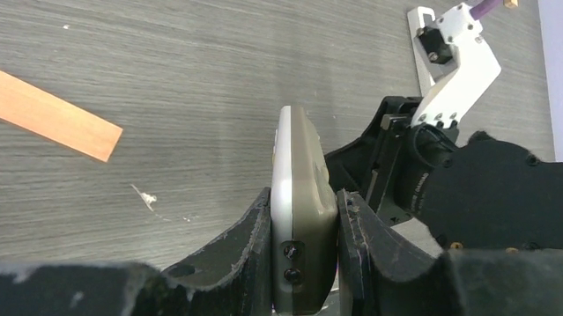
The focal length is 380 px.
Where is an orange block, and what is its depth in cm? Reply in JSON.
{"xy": [10, 99], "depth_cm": 21.9}
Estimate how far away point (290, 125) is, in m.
0.14
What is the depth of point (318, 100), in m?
0.38
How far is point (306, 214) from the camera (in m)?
0.11
